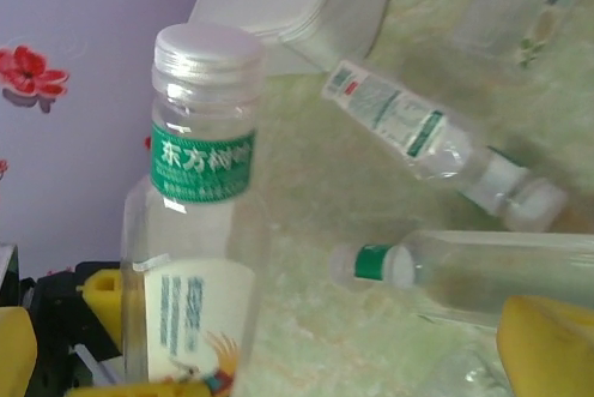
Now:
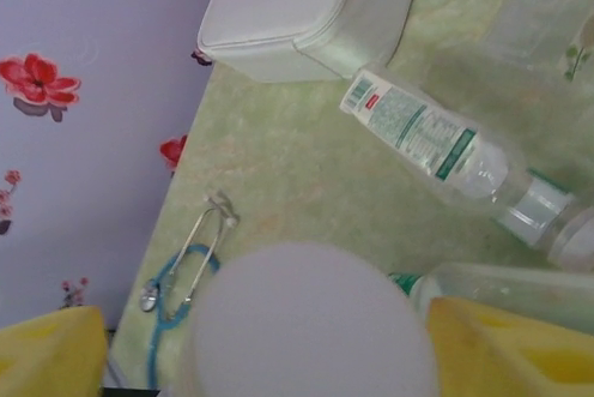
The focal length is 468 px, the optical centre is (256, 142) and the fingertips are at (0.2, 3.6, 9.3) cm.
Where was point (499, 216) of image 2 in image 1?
[464, 189]
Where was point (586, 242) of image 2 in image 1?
[535, 208]
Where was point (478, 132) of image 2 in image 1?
[446, 115]
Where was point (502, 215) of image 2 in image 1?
[466, 188]
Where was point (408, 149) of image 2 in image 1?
[384, 130]
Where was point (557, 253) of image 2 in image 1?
[512, 218]
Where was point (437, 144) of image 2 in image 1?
[409, 125]
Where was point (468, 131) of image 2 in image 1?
[436, 113]
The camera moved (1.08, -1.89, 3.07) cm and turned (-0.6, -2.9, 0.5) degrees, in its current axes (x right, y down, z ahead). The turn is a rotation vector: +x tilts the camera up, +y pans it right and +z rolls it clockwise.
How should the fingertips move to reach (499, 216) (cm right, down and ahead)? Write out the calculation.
Match in image 1: (464, 189)
Lens distortion: small
With the camera's turn undone = (464, 189) rotated by (0.6, 2.9, -0.5) degrees = (493, 183)
Parallax in y = 183 − 216 = -33 px
Pixels from centre = 183 − 142 = 41 px
Depth = (focal length × move down − pixels from centre × move ahead) ÷ parallax = (468 × (-1.89) − 41 × 3.07) ÷ (-33) = (-884.52 − 125.87) ÷ (-33) = -1010.39 ÷ (-33) = 30.6 cm
Right of the camera ≈ 16.1 cm
Down from the camera ≈ 4.9 cm
Offset = (right, down, depth) − fingertips = (16.1, 4.9, 30.6) − (0.2, 3.6, 9.3) = (15.9, 1.3, 21.3) cm
Is that point where the fingertips would close? no
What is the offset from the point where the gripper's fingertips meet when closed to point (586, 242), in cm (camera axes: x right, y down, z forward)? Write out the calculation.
Match in image 1: (535, 208)
Lens distortion: small
With the camera's turn undone = (535, 208) rotated by (0.6, 2.9, -0.5) degrees = (568, 202)
Parallax in y = 202 − 242 = -40 px
Pixels from centre = 202 − 142 = 60 px
Depth = (focal length × move down − pixels from centre × move ahead) ÷ parallax = (468 × (-1.89) − 60 × 3.07) ÷ (-40) = (-884.52 − 184.2) ÷ (-40) = -1068.72 ÷ (-40) = 26.7 cm
Right of the camera ≈ 19.1 cm
Down from the camera ≈ 5.8 cm
Offset = (right, down, depth) − fingertips = (19.1, 5.8, 26.7) − (0.2, 3.6, 9.3) = (18.9, 2.2, 17.4) cm
Is that point where the fingertips would close? no
